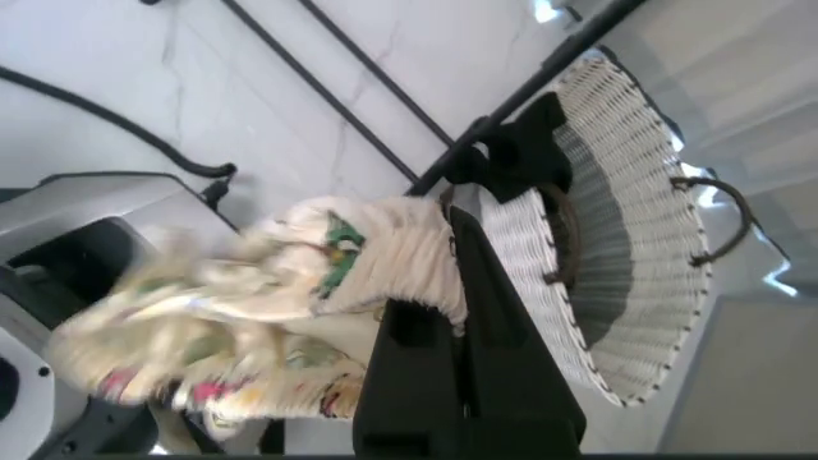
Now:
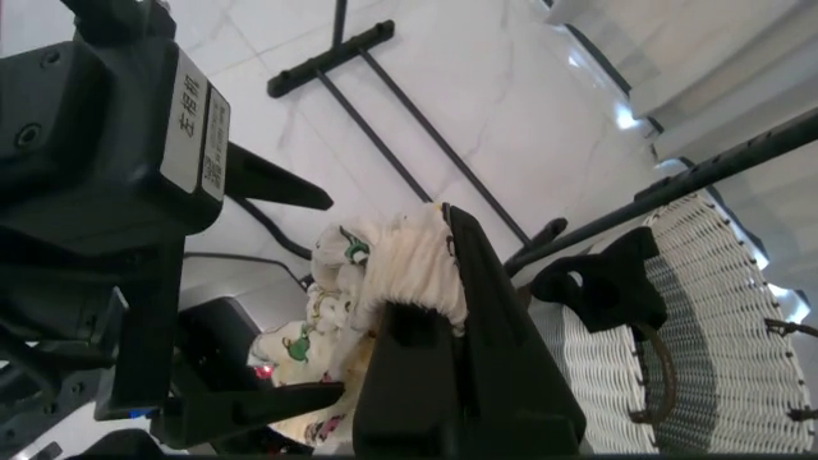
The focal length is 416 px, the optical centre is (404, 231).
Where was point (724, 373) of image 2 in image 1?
[637, 239]
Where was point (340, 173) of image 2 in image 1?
[240, 86]
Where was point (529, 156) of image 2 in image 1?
[447, 55]
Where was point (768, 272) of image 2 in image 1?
[683, 153]
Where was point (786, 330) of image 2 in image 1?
[688, 185]
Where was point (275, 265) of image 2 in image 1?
[163, 179]
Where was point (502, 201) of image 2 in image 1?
[423, 104]
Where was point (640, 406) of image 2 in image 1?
[553, 268]
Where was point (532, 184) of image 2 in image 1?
[452, 84]
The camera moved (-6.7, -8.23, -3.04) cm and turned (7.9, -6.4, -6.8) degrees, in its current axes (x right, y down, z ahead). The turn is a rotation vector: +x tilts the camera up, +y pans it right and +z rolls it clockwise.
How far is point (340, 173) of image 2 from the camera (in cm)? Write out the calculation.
In image 1: (240, 86)
Lens distortion: small
Without the rotation = (240, 86) rotated by (-7.9, 6.4, 6.8) degrees = (310, 137)
Disparity in y = 137 - 173 = -36 px
Pixels from centre = 137 - 231 = -94 px
Depth = (focal length * move down - pixels from centre * move ahead) / disparity = (416 * (-8.23) - (-94) * (-3.04)) / (-36) = (-3423.68 - 285.76) / (-36) = -3709.44 / (-36) = 103.0 cm
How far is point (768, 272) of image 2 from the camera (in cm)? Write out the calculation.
In image 1: (683, 153)
Lens distortion: too large to triangulate
Estimated depth ≈ 122.6 cm
